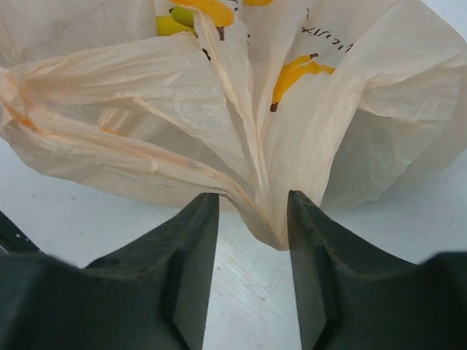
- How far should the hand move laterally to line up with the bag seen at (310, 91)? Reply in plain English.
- Roughly 3.0 centimetres right.
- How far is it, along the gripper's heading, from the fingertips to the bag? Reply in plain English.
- About 6.2 centimetres.
